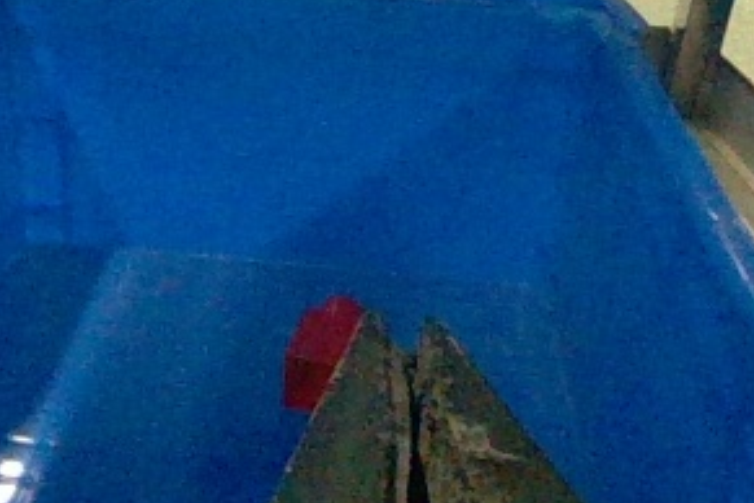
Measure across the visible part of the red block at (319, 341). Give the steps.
Real size ≈ 6.2 cm
Opposite edges: (287, 407), (343, 296)
Size in the image = √((343 - 287)² + (407 - 296)²) = 124 px
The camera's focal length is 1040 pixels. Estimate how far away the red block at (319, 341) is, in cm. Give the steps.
Distance from the camera = focal length · real size / size in the image = 1040 · 6.2 / 124 = 52.0 cm
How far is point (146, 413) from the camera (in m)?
0.481
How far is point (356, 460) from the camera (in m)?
0.077
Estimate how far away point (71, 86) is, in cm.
56.2
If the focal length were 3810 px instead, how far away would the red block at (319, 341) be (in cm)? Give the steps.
Distance from the camera = focal length · real size / size in the image = 3810 · 6.2 / 124 = 190.5 cm
